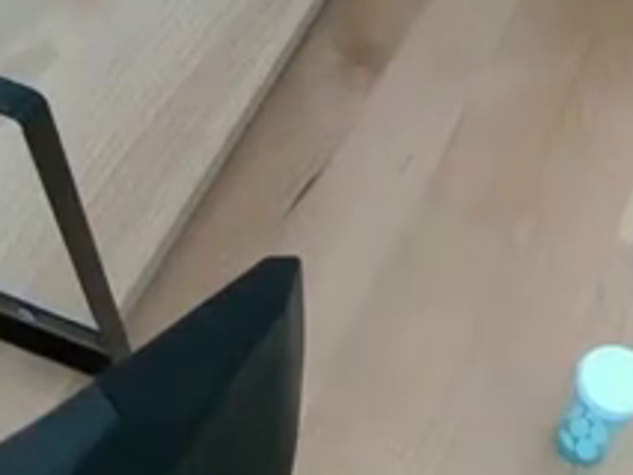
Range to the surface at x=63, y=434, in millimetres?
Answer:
69 millimetres.
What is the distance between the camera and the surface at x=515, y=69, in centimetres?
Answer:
51 centimetres.
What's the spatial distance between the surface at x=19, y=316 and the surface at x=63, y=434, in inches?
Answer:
14 inches.
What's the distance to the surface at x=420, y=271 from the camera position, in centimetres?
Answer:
45 centimetres.
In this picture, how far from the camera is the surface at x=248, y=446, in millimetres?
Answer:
82 millimetres.
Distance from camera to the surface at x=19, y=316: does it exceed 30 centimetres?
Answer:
Yes.
